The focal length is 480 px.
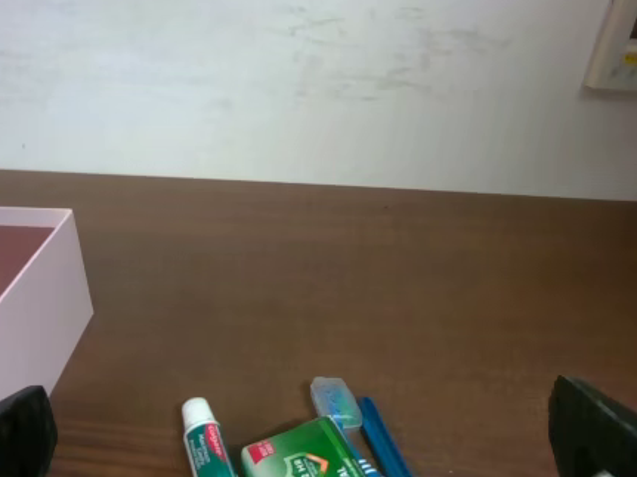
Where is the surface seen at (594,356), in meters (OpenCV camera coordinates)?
(0.212, 0.091, 0.383)

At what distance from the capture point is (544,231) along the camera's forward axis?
1.855 feet

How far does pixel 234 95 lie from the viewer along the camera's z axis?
570 mm

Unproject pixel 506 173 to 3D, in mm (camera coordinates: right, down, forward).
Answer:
(242, -84, 638)

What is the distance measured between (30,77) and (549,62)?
0.611 metres

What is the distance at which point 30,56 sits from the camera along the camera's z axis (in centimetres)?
53.7

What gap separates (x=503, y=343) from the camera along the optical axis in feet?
1.271

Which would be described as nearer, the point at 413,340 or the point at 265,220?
the point at 413,340

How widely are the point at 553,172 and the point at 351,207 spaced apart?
0.275 metres

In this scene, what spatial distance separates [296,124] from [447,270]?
25.9 cm

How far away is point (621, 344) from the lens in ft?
1.302

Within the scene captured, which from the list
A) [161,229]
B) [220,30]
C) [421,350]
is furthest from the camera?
[220,30]

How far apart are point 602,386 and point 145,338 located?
333 mm

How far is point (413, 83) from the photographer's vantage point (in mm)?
573

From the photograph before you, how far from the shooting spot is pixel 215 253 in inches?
18.49

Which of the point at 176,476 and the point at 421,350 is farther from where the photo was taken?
the point at 421,350

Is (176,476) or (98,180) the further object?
(98,180)

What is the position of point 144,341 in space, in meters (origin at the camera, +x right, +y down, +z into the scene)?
(-0.131, 0.078, 0.351)

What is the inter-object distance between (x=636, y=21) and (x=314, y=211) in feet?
1.329

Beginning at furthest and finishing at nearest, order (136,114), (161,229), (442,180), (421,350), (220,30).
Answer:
(442,180) > (136,114) > (220,30) > (161,229) > (421,350)

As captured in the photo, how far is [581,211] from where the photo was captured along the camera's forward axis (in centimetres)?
62.3

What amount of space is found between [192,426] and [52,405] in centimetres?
20.1

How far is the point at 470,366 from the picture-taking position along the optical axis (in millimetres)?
360
